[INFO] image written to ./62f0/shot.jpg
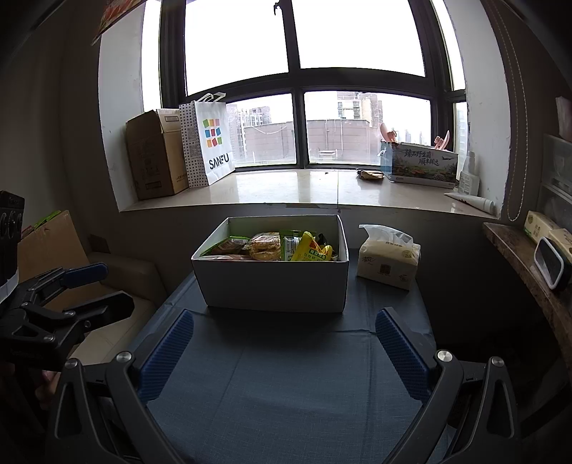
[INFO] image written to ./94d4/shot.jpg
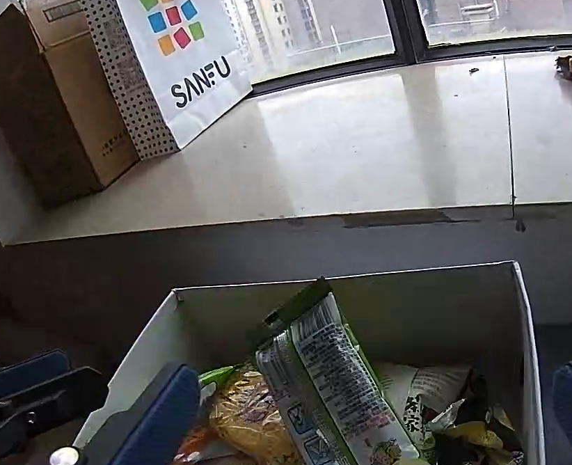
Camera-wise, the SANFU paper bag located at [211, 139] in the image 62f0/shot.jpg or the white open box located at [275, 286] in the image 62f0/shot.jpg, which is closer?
the white open box
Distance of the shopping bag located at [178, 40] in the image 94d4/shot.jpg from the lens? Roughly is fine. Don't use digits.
seventy-seven centimetres
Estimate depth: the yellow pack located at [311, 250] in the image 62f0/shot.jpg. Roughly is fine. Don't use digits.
forty-three centimetres
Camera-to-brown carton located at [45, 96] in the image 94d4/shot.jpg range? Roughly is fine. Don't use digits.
sixty-six centimetres
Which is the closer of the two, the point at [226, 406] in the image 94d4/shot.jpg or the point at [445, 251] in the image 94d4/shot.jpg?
the point at [226, 406] in the image 94d4/shot.jpg
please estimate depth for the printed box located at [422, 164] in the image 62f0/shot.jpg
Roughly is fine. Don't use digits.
sixty-nine centimetres
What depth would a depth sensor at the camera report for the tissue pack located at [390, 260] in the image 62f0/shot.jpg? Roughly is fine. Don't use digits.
forty-three centimetres
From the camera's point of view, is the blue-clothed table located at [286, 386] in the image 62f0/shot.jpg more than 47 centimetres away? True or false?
false
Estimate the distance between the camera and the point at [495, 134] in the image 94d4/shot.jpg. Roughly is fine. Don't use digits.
thirty-nine centimetres
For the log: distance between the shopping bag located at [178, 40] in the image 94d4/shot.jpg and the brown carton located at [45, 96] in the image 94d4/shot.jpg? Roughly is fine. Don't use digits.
twenty-eight centimetres
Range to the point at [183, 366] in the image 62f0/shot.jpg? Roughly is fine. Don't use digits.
thirty-one centimetres
